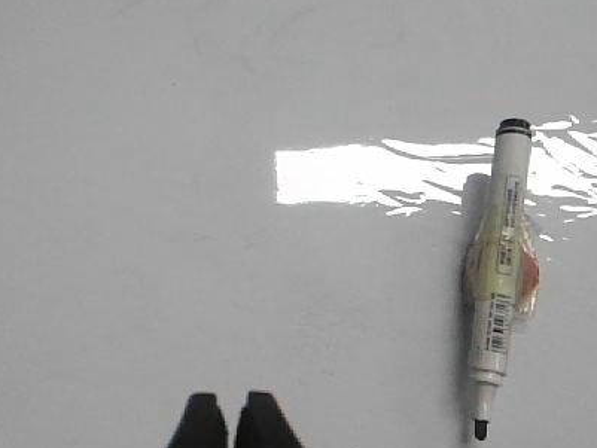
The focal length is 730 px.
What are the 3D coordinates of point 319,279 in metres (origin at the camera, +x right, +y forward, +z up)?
(0.009, 0.328, -0.025)

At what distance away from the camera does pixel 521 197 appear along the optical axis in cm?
32.4

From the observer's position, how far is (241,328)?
316mm

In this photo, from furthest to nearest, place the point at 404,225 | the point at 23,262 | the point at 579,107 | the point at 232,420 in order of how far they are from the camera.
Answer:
1. the point at 579,107
2. the point at 404,225
3. the point at 23,262
4. the point at 232,420

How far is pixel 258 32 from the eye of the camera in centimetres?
38.0

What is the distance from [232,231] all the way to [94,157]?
7.6 centimetres

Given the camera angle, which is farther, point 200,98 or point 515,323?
point 200,98

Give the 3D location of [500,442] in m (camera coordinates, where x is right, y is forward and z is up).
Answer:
(0.082, 0.307, -0.089)

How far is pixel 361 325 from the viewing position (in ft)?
1.05

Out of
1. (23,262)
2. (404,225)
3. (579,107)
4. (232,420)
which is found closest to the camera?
(232,420)

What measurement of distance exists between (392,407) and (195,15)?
0.716 ft

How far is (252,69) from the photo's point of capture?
14.58 inches

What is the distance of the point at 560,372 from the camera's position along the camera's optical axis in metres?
0.32

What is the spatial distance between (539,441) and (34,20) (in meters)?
0.31

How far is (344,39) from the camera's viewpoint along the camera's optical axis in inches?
15.03

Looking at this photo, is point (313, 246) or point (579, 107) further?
point (579, 107)

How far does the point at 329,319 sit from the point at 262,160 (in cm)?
8.3

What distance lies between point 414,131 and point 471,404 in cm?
13.0

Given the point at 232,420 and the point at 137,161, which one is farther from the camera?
the point at 137,161

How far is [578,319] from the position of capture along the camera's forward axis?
33.1cm

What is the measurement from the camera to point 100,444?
0.956 feet

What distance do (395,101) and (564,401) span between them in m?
0.16

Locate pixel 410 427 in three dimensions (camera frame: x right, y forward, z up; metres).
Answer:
(0.045, 0.306, -0.084)
